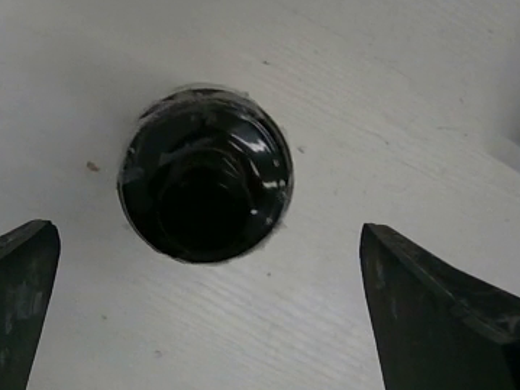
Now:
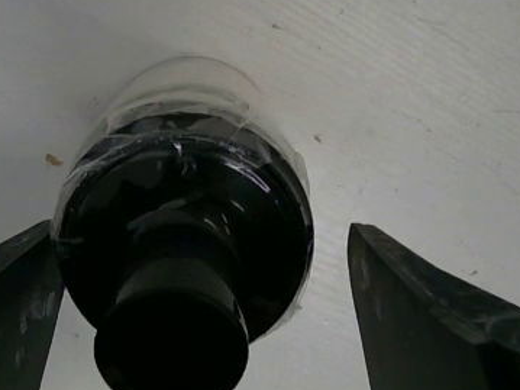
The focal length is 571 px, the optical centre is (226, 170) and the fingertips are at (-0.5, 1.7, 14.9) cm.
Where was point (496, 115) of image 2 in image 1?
[438, 131]
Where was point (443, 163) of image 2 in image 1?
[400, 169]
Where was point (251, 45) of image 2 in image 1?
[248, 77]
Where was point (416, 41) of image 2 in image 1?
[374, 74]
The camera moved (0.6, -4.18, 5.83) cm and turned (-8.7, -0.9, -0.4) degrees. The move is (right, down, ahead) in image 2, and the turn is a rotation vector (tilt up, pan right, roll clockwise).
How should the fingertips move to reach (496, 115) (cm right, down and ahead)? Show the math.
Match in image 1: (438, 131)
Lens distortion: small
With the camera's turn undone = (438, 131) rotated by (8.7, 0.9, 0.4) degrees = (454, 43)
Parallax in y = 43 − 115 = -72 px
Pixels from centre = 43 − 170 = -127 px
Depth = (focal length × move down − pixels from centre × move ahead) ÷ parallax = (571 × (-4.18) − (-127) × 5.83) ÷ (-72) = (-2386.78 − (-740.41)) ÷ (-72) = -1646.37 ÷ (-72) = 22.9 cm
Right of the camera = (x − centre x) × depth ÷ focal length = (496 − 226) × 22.9 ÷ 571 = 10.8 cm
Down from the camera = (y − centre y) × depth ÷ focal length = (115 − 170) × 22.9 ÷ 571 = -2.2 cm
Offset = (right, down, depth) − fingertips = (10.8, -2.2, 22.9) − (-0.5, 1.7, 14.9) = (11.3, -3.9, 8.0) cm
If I closed now, would that point be between the fingertips? no
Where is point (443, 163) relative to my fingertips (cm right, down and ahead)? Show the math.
Match in image 1: (400, 169)
Lens distortion: small
With the camera's turn undone = (400, 169) rotated by (8.7, 0.9, 0.4) degrees = (412, 83)
Parallax in y = 83 − 163 = -80 px
Pixels from centre = 83 − 170 = -87 px
Depth = (focal length × move down − pixels from centre × move ahead) ÷ parallax = (571 × (-4.18) − (-87) × 5.83) ÷ (-80) = (-2386.78 − (-507.21)) ÷ (-80) = -1879.57 ÷ (-80) = 23.5 cm
Right of the camera = (x − centre x) × depth ÷ focal length = (443 − 226) × 23.5 ÷ 571 = 8.9 cm
Down from the camera = (y − centre y) × depth ÷ focal length = (163 − 170) × 23.5 ÷ 571 = -0.3 cm
Offset = (right, down, depth) − fingertips = (8.9, -0.3, 23.5) − (-0.5, 1.7, 14.9) = (9.4, -2.0, 8.6) cm
If I closed now, would that point be between the fingertips? no
